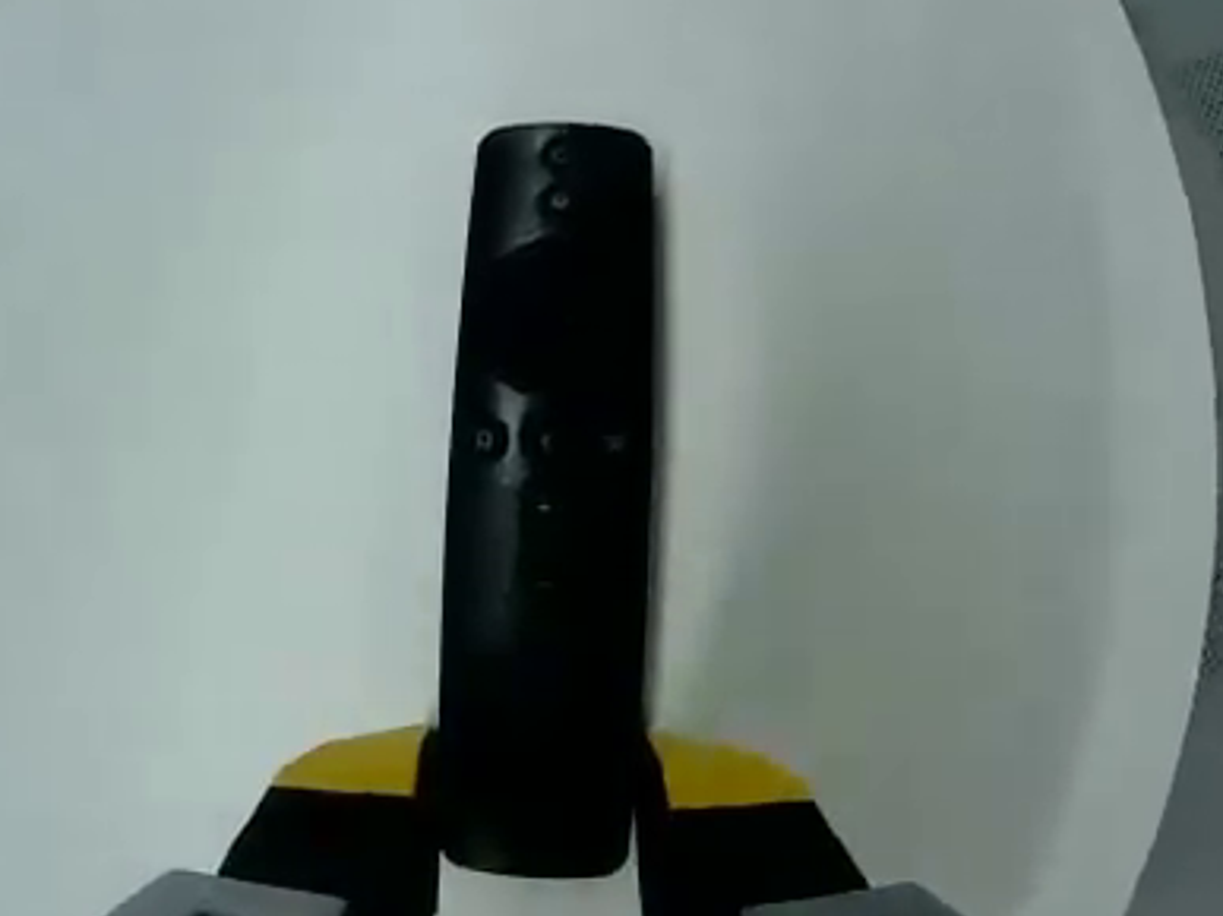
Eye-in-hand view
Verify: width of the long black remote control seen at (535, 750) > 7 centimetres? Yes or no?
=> no
